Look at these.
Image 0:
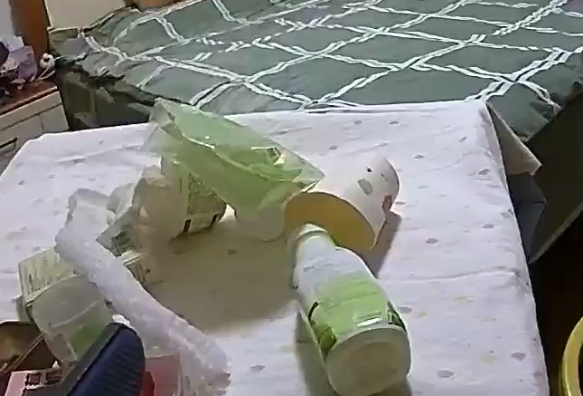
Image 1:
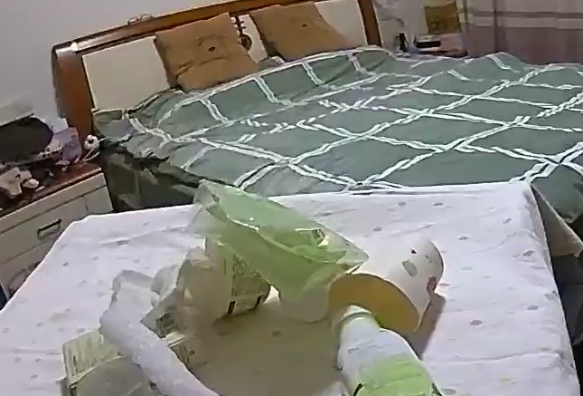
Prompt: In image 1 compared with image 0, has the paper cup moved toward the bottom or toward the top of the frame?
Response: toward the bottom

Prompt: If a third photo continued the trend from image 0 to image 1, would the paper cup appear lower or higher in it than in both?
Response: lower

